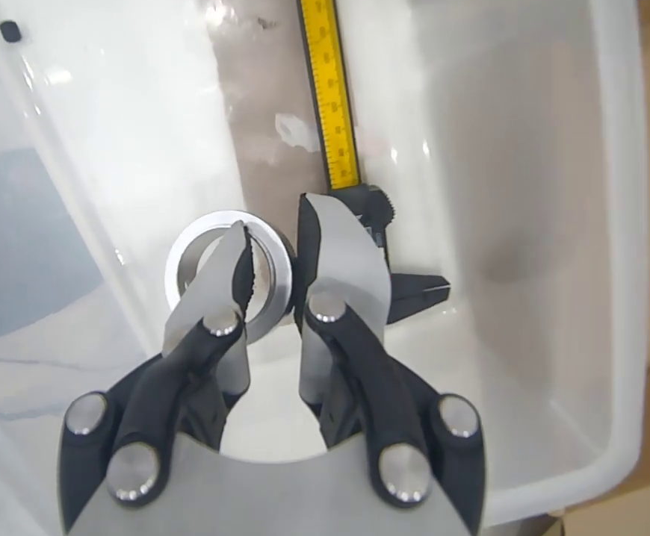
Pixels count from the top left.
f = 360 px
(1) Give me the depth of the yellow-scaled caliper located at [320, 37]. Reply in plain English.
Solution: I'd say 13.7 cm.
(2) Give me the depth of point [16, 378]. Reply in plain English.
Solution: Estimated at 11.6 cm.
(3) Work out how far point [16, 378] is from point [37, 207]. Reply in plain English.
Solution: Around 8.2 cm, point to point.
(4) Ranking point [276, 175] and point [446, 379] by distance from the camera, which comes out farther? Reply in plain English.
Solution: That would be point [446, 379].
